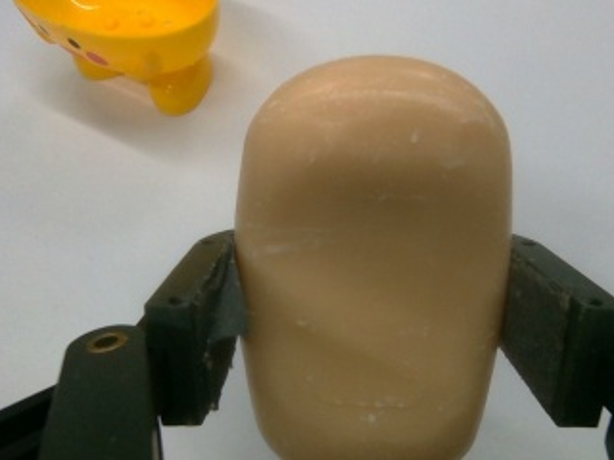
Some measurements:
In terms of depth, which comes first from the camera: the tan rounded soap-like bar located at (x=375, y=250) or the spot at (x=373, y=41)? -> The tan rounded soap-like bar located at (x=375, y=250)
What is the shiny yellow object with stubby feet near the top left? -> It looks like a small yellow dish or bowl with short feet and a cartoon face on its side.
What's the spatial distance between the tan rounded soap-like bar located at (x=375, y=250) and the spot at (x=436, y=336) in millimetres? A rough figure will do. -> About 21 mm
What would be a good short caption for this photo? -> Robot gripper holding a tan, soap-like bar
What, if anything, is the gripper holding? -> It is holding a smooth, tan, rounded object that looks like a bar of soap.
